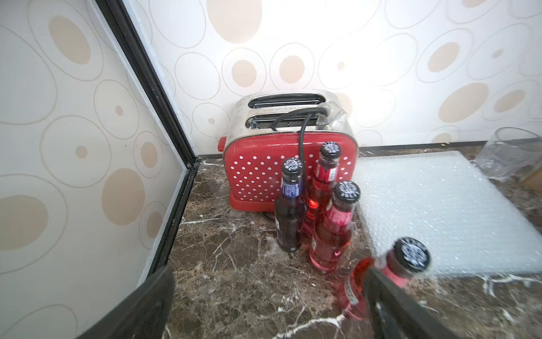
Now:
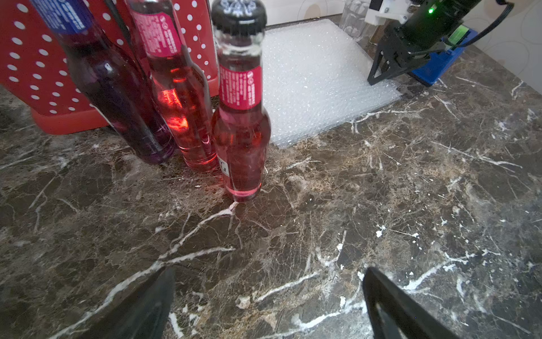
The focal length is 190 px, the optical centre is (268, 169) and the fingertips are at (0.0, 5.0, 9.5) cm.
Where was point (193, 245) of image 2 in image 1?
[302, 338]
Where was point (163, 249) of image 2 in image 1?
[281, 329]
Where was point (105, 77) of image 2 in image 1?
[292, 214]
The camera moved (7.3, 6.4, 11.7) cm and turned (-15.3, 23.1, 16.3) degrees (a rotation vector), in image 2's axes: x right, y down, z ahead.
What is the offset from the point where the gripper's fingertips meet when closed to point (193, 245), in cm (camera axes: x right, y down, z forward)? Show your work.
Same point in image 1: (302, 338)
Lens distortion: small
Without the rotation = (302, 338) rotated by (15.3, -23.1, -16.3) degrees = (257, 257)
Parallax in x = 257 − 193 = 64 px
Pixels from centre = 257 − 268 = -11 px
Depth = (focal length × move right − pixels from centre × move ahead) ÷ parallax = (190 × 7.3 − (-11) × 11.7) ÷ 64 = (1387 − (-128.7)) ÷ 64 = 1515.7 ÷ 64 = 23.7 cm
Right of the camera ≈ -9.4 cm
Down from the camera ≈ 8.9 cm
From the fingertips = (right, down, depth) − fingertips = (-9.4, 8.9, 23.7) − (0.0, 5.0, 9.5) = (-9.4, 3.9, 14.2) cm
Between the fingers? no
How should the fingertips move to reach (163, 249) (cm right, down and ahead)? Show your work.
Same point in image 1: (281, 329)
Lens distortion: small
Without the rotation = (281, 329) rotated by (15.3, -23.1, -16.3) degrees = (239, 260)
Parallax in x = 239 − 163 = 76 px
Pixels from centre = 239 − 268 = -29 px
Depth = (focal length × move right − pixels from centre × move ahead) ÷ parallax = (190 × 7.3 − (-29) × 11.7) ÷ 76 = (1387 − (-339.3)) ÷ 76 = 1726.3 ÷ 76 = 22.7 cm
Right of the camera ≈ -12.5 cm
Down from the camera ≈ 9.0 cm
From the fingertips = (right, down, depth) − fingertips = (-12.5, 9.0, 22.7) − (0.0, 5.0, 9.5) = (-12.5, 4.0, 13.2) cm
Between the fingers? no
